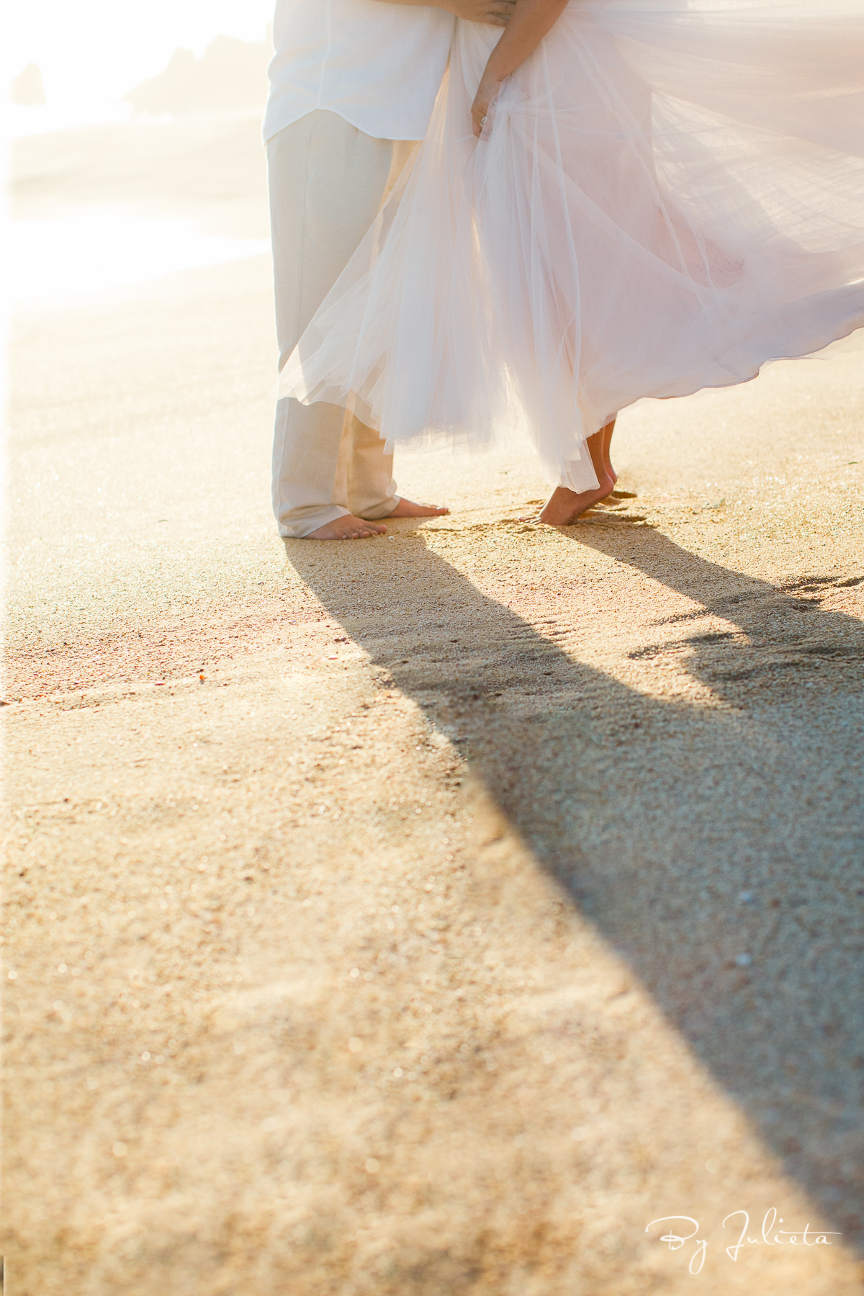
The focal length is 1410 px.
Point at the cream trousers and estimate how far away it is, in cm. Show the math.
Location: (306, 270)
Edge pixels: (314, 531), (322, 110)
Span in pixels = √((322 − 314)² + (531 − 110)²) = 421 px
True span ≈ 82.0 cm
Distance from the camera = focal length × true span / span in pixels = 1410 × 82.0 / 421 = 274.6 cm
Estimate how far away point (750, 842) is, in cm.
184.8
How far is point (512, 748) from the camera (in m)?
2.018
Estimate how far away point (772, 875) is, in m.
1.805
